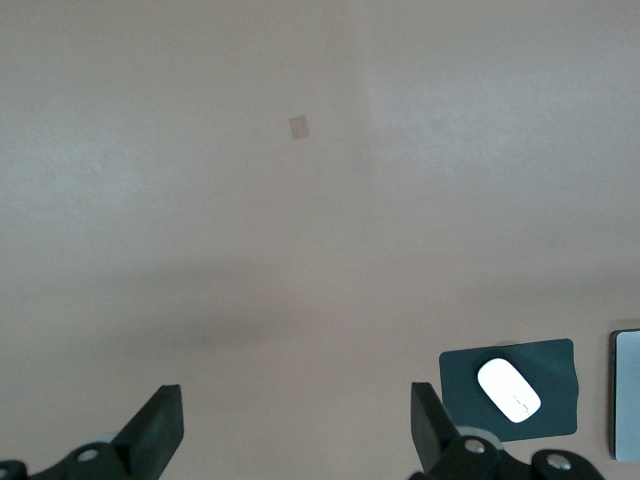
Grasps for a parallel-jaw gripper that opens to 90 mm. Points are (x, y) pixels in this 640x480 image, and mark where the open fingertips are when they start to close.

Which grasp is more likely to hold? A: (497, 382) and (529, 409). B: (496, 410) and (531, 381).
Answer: B

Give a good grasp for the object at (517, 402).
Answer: [[485, 402], [526, 372]]

